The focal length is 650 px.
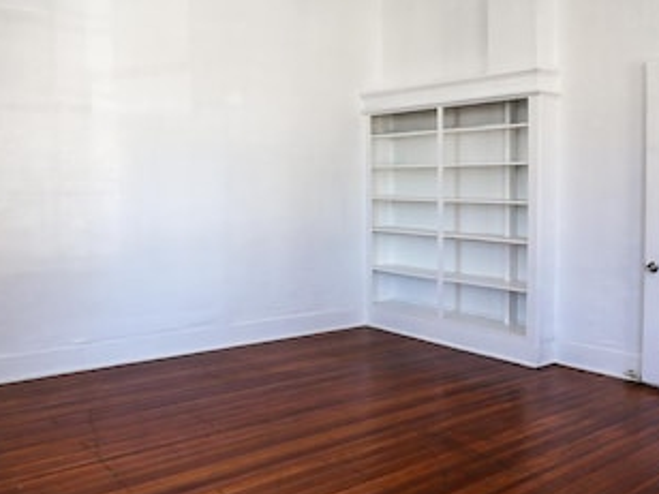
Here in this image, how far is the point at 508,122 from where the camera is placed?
542cm

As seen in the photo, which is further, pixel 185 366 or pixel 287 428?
pixel 185 366

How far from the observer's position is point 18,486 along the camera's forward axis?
3258mm

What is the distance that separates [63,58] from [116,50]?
402 mm

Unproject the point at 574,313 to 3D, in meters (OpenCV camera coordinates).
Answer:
(1.92, 0.51, 4.99)

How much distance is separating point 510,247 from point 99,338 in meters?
3.42

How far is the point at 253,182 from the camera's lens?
590 centimetres

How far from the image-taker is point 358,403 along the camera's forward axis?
4.28 m

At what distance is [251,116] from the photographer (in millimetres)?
5853

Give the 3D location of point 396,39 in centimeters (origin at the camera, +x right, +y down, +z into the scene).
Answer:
(69, -211, 648)

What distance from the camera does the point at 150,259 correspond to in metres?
5.40

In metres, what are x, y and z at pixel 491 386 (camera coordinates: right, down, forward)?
(1.14, 0.97, 4.56)

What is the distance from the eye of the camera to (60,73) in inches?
194

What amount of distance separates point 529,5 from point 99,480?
4360 mm

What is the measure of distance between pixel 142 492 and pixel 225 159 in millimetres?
3221

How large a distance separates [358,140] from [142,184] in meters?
2.24

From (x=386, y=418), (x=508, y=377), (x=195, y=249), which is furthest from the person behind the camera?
(x=195, y=249)

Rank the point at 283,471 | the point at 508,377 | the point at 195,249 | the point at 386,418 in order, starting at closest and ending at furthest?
the point at 283,471 < the point at 386,418 < the point at 508,377 < the point at 195,249

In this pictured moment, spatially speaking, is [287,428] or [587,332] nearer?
[287,428]

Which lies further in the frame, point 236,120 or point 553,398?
point 236,120

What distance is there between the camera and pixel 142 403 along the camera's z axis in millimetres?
4399

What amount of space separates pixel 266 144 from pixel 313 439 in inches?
120

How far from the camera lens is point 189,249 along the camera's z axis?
5.58 meters
